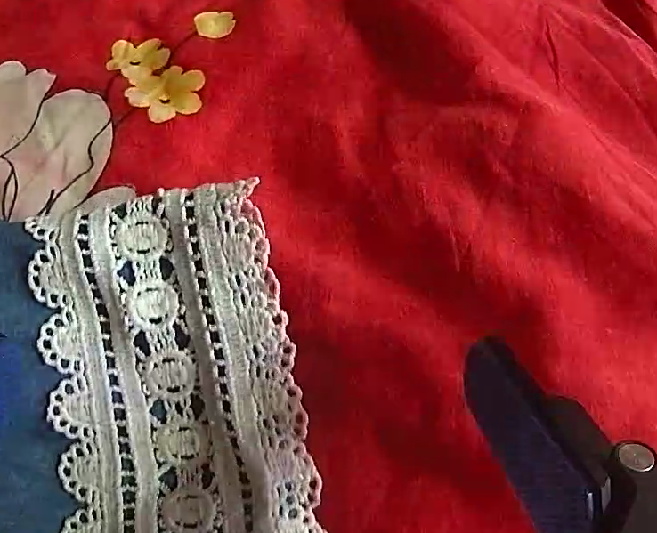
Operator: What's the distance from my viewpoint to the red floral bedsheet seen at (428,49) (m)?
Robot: Roughly 0.184 m.
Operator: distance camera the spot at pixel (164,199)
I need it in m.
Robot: Roughly 0.142 m.
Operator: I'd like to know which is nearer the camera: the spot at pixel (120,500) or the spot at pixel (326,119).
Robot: The spot at pixel (120,500).
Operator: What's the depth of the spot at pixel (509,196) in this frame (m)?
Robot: Roughly 0.159 m.
